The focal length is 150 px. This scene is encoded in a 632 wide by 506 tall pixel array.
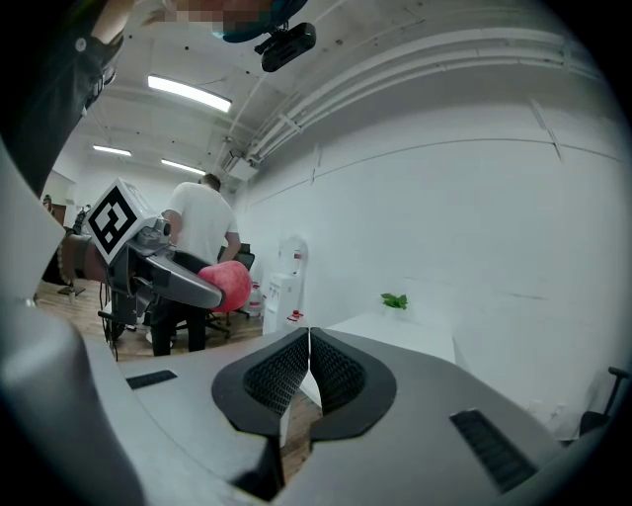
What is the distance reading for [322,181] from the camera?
1.683m

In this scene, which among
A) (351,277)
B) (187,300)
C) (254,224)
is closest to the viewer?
(187,300)

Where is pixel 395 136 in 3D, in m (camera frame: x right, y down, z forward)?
(0.744, -1.074, 1.081)

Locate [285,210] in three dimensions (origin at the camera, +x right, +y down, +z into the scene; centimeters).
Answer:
(-44.2, -63.6, 216.5)

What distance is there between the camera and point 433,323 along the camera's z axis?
0.771 metres

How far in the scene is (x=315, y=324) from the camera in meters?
1.490

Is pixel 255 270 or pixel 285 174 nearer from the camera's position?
pixel 285 174

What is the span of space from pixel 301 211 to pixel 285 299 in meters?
1.099

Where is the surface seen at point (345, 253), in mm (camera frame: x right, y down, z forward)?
(274, 10, 1355)

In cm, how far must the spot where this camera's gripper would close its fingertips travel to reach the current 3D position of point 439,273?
106.9

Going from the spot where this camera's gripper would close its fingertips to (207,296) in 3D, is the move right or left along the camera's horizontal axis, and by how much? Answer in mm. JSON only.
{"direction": "left", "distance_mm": 111}

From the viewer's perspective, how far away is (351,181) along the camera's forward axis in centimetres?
139.1

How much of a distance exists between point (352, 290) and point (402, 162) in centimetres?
117.7

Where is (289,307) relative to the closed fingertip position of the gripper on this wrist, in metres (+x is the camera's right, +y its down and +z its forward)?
(-0.281, 0.572, 1.502)

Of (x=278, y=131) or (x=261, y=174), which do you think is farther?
(x=261, y=174)

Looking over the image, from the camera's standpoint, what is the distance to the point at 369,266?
3.845 feet

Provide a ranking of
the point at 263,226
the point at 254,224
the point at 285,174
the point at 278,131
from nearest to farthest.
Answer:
1. the point at 278,131
2. the point at 285,174
3. the point at 263,226
4. the point at 254,224

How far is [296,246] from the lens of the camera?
1.660 metres

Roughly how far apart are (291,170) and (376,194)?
5.247 feet

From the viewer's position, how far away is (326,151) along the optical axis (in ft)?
5.596

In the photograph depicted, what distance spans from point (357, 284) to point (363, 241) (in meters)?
0.365

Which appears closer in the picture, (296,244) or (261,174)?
(296,244)

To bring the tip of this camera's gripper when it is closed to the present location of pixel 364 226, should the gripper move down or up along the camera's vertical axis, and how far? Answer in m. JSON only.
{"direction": "up", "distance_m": 0.275}

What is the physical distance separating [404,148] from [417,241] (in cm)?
82.7

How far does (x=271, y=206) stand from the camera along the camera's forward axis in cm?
253.1

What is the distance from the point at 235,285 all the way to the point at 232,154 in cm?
331.5

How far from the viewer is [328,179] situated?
1.618 meters
